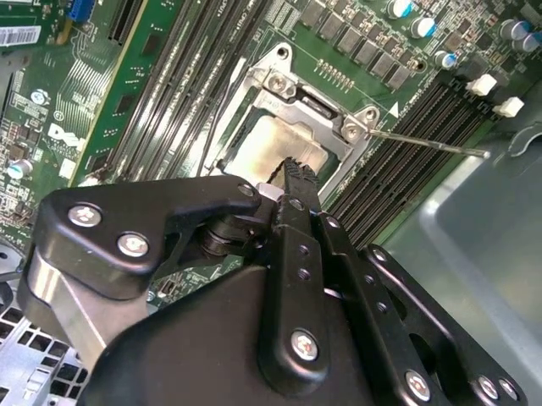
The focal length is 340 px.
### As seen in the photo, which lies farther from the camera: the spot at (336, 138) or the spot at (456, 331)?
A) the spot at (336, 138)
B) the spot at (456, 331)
A

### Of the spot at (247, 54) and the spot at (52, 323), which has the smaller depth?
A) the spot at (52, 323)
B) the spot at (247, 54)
A

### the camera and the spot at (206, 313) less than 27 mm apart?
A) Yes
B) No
B

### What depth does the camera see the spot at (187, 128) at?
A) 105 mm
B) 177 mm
B

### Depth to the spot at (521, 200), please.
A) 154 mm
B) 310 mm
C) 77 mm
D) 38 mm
A

